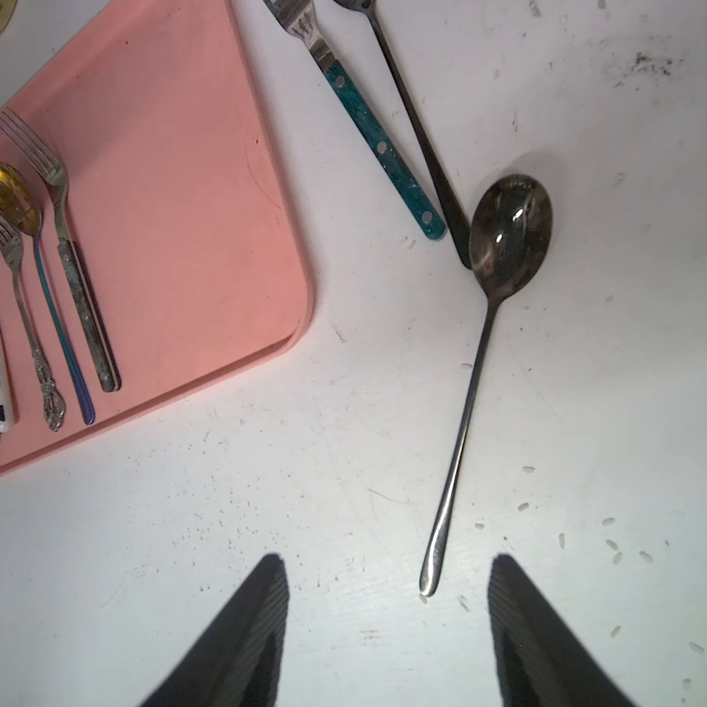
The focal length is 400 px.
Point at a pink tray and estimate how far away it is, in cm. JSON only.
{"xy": [142, 104], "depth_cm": 29.1}
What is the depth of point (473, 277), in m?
0.214
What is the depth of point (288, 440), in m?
0.256
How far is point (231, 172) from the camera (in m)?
0.265
